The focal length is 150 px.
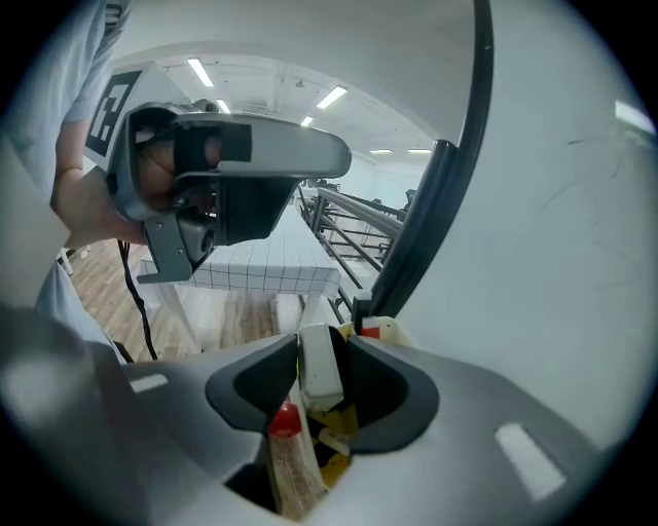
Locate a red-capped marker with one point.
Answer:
(285, 420)

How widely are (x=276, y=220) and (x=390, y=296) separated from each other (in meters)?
0.14

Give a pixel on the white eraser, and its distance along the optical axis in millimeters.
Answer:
[319,371], 85 millimeters

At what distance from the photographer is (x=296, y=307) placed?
1.42 m

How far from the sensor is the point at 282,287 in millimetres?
629

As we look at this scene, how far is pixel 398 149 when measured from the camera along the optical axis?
3826 mm

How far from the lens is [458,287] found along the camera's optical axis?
0.316ft

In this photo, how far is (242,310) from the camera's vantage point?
122.0cm

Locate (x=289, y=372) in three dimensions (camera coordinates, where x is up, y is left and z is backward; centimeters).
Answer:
(-7.5, 2.6, -8.9)

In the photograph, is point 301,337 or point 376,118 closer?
point 301,337

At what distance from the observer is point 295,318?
4.267 ft

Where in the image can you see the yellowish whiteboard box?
(340,422)

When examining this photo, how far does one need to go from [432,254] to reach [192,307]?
5.418ft

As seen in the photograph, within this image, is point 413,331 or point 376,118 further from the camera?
point 376,118

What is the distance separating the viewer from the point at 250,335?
3.457 feet

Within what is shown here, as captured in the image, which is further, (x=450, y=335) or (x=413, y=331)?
(x=413, y=331)

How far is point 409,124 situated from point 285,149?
5035 mm

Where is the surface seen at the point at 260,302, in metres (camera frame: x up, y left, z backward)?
(-0.398, 0.629, -1.358)

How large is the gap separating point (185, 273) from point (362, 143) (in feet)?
17.93

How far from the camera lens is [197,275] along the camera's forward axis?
483 millimetres
